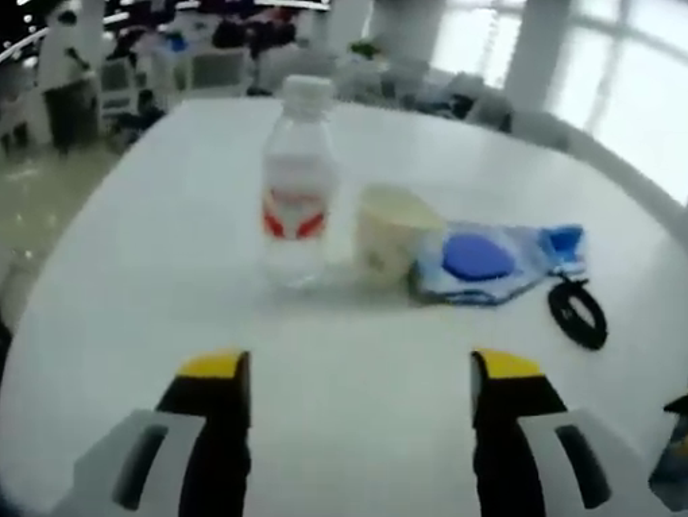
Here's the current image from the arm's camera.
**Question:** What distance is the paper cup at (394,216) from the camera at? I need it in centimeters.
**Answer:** Approximately 23.0 cm.

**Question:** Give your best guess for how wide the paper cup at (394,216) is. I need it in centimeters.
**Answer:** Approximately 8.5 cm.

